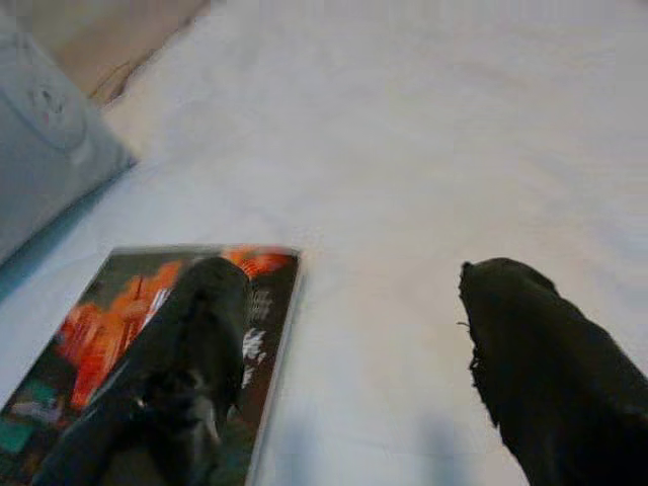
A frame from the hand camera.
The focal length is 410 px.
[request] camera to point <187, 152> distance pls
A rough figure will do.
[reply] It's about 41 centimeters away.
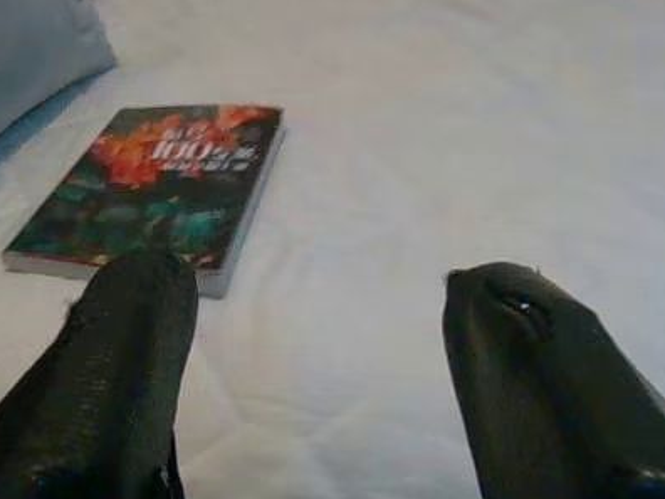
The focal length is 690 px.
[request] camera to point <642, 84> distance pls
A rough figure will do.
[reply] It's about 63 centimeters away.
